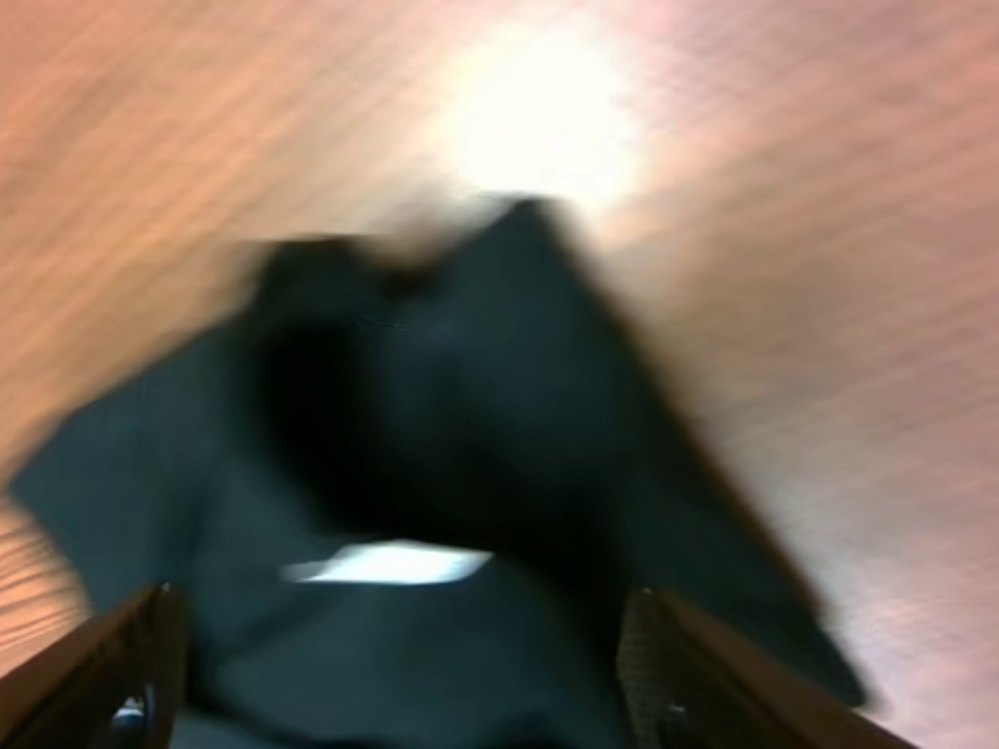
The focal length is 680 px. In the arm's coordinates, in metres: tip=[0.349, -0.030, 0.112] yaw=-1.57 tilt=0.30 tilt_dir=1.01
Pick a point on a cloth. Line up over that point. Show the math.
Cloth: at (423, 404)
Going straight down, the gripper lands at: (496, 404)
Gap right in the picture: about -0.020 m
Gap up in the picture: about -0.002 m
Picture right, in the arm's axes = (cos(yaw), sin(yaw)) = (cos(-1.57), sin(-1.57)) = (0.001, -1.000)
Picture up, in the arm's axes = (-sin(yaw), cos(yaw)) = (1.000, 0.001)
Move = gap right * picture right + gap up * picture up = -0.020 * (0.001, -1.000) + (-0.002) * (1.000, 0.001) = (-0.002, 0.020) m
Goal = tip + move = (0.349, -0.030) + (-0.002, 0.020) = (0.347, -0.010) m
Length of the move = sqrt((-0.002)^2 + 0.020^2) = 0.02010 m
Lined up before moving (within 0.02 m)? 0.02010 >= 0.02, so no
